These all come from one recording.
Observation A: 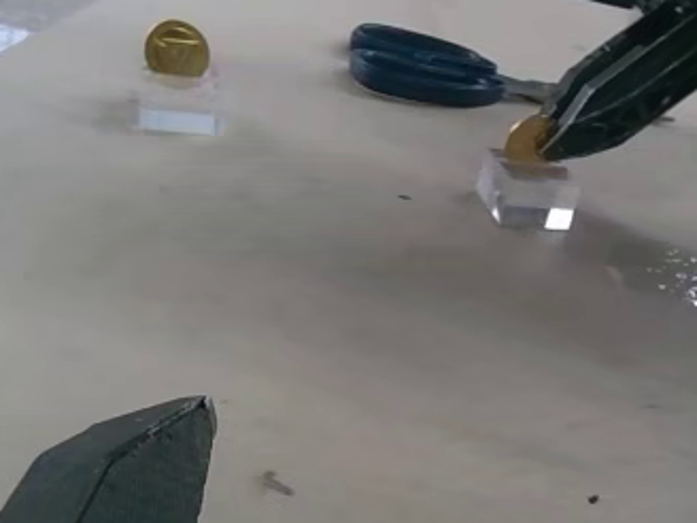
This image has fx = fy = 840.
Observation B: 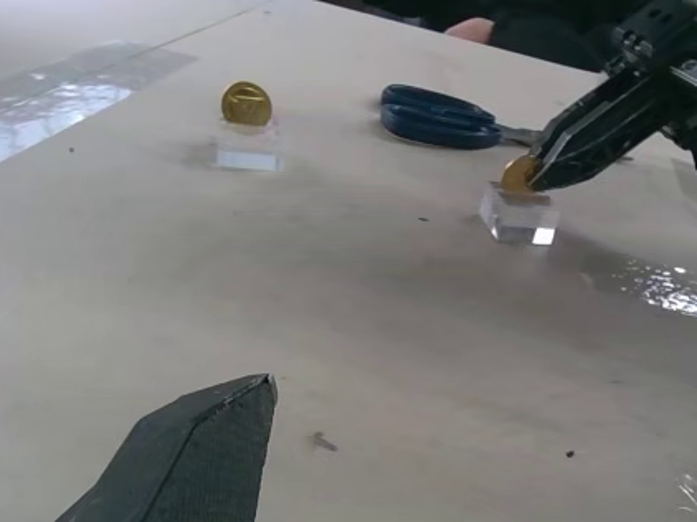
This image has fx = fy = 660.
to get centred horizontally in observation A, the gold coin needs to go right.
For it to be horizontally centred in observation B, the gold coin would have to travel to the right.
